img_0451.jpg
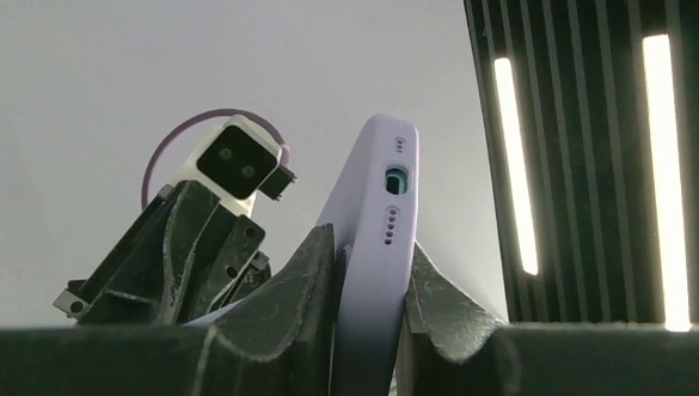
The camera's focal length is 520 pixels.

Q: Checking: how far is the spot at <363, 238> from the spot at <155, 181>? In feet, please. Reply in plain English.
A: Around 2.5 feet.
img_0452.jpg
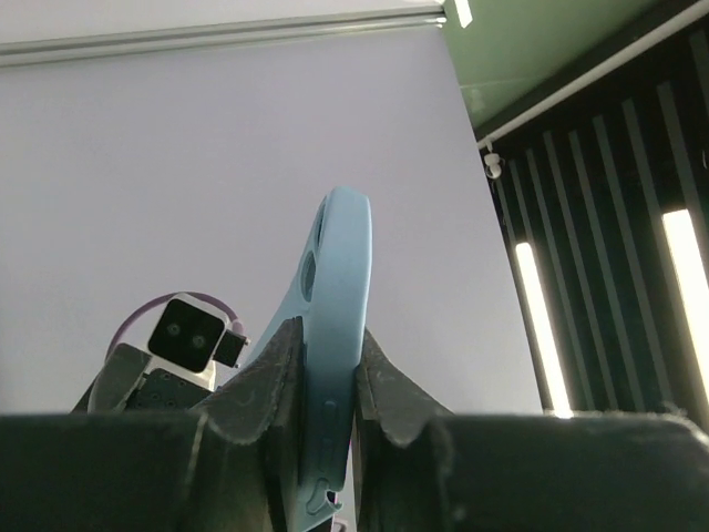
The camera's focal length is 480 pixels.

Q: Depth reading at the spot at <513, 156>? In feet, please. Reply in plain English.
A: Depth: 8.8 feet.
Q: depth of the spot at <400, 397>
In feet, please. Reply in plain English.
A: Somewhere near 0.3 feet.
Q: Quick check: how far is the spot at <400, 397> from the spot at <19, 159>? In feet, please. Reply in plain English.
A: Straight line: 3.0 feet.
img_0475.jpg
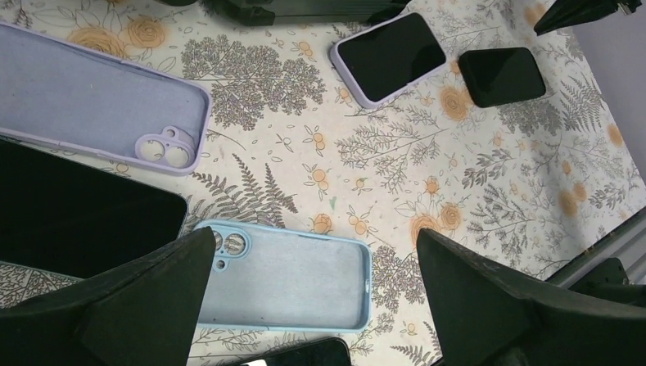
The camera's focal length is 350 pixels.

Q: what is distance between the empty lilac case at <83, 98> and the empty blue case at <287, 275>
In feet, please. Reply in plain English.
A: Looks like 0.6 feet.
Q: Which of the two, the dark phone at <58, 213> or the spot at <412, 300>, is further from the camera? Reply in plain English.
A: The spot at <412, 300> is more distant.
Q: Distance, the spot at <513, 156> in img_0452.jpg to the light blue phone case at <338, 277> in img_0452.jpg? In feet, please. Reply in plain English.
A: roughly 9.1 feet
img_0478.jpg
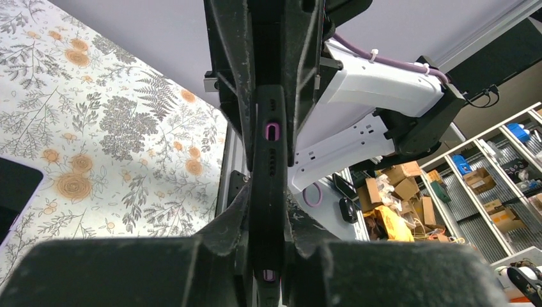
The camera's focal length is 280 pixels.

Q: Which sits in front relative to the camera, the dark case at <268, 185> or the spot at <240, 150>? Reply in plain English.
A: The dark case at <268, 185> is the nearer one.
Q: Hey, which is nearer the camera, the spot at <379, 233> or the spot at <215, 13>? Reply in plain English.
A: The nearer one is the spot at <215, 13>.
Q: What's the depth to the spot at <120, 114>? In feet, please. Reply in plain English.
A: The spot at <120, 114> sits about 1.7 feet away.
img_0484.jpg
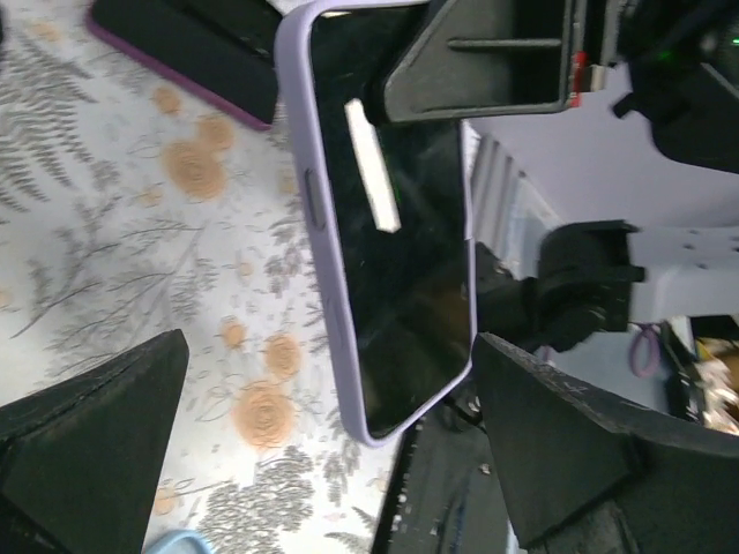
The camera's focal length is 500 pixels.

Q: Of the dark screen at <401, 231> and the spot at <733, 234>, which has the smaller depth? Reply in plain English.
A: The dark screen at <401, 231> sits closer.
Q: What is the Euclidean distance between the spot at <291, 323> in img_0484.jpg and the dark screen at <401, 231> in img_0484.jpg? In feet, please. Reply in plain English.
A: I get 0.6 feet.
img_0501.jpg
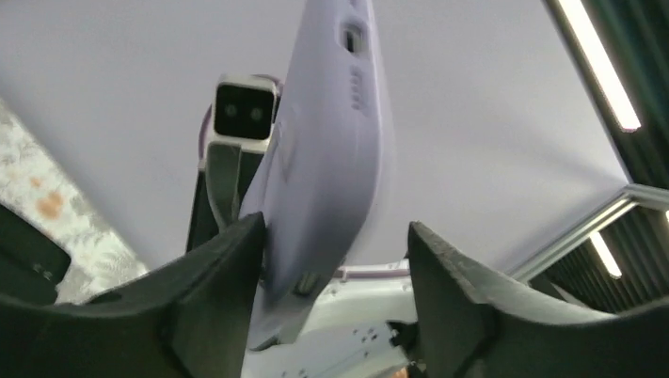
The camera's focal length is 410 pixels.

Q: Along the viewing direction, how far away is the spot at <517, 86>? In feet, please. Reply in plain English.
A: About 2.6 feet from the camera.
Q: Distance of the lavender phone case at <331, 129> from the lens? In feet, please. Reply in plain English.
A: The depth is 0.3 feet.
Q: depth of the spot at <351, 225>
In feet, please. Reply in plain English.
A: It's 0.3 feet away.
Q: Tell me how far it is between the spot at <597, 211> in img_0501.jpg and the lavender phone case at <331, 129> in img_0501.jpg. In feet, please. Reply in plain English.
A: I get 3.2 feet.
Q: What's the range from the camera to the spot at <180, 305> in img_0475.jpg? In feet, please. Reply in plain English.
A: Around 0.4 feet.
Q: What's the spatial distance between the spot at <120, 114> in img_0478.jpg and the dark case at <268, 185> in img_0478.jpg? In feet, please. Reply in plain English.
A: Somewhere around 1.7 feet.
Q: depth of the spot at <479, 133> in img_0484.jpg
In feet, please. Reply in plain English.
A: Around 2.2 feet.
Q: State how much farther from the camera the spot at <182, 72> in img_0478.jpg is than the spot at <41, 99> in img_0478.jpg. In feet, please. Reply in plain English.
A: Something like 0.9 feet.
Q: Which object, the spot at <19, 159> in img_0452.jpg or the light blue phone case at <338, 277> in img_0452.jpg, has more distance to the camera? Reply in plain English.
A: The spot at <19, 159> in img_0452.jpg is farther.
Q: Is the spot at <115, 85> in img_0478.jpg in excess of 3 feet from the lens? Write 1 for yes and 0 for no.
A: 0
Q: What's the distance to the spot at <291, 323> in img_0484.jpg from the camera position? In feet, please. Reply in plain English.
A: Depth: 1.1 feet.
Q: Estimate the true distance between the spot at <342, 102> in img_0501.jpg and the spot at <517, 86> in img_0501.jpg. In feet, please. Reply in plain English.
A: I get 2.7 feet.
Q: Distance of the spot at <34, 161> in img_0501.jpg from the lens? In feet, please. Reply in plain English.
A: Roughly 2.3 feet.
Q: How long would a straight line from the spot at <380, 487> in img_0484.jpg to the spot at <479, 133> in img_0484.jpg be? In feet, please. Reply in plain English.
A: Just about 1.6 feet.
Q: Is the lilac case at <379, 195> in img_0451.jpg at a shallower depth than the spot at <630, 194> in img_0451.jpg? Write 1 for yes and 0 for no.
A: 1
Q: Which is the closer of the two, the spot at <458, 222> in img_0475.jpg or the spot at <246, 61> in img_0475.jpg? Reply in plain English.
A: the spot at <246, 61> in img_0475.jpg
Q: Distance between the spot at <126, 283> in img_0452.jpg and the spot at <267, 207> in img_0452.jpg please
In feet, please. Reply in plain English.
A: Best guess: 0.9 feet.
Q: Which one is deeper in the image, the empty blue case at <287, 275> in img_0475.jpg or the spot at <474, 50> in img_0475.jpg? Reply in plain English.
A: The spot at <474, 50> in img_0475.jpg is the farther one.
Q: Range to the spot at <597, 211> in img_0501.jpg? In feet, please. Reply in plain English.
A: Approximately 2.9 feet.
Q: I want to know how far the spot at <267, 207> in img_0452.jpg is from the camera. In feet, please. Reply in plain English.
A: Depth: 2.8 feet.
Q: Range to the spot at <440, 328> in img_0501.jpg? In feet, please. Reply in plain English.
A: Roughly 0.3 feet from the viewpoint.
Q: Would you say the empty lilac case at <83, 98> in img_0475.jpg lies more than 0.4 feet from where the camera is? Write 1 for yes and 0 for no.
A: 1
